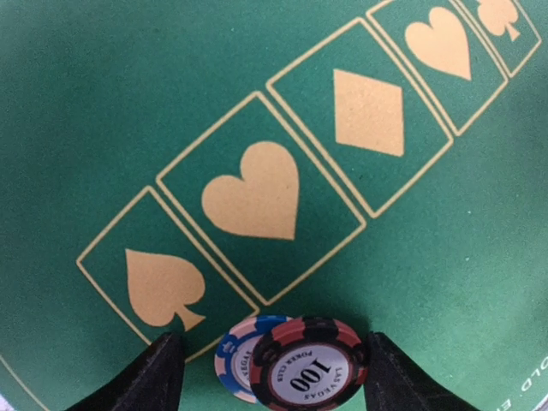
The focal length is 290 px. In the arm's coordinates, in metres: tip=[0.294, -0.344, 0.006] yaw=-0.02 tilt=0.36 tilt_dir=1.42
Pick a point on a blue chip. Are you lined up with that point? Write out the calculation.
Blue chip: at (233, 355)
Where the gripper would land: (272, 349)
Error right in the image ≈ -0.014 m
Error up in the image ≈ 0.000 m
Image right, in the arm's axes = (cos(yaw), sin(yaw)) = (cos(-0.02), sin(-0.02)) = (1.000, -0.020)
Image up, in the arm's axes = (-sin(yaw), cos(yaw)) = (0.020, 1.000)
Move = error right × image right + error up × image up = -0.014 × (1.000, -0.020) + 0.000 × (0.020, 1.000) = (-0.014, 0.000) m
Goal = tip + move = (0.294, -0.344) + (-0.014, 0.000) = (0.280, -0.344) m
Distance to move = √((-0.014)² + 0.000²) = 0.014 m
Lined up (within 0.02 m)? 0.014 < 0.02, so yes
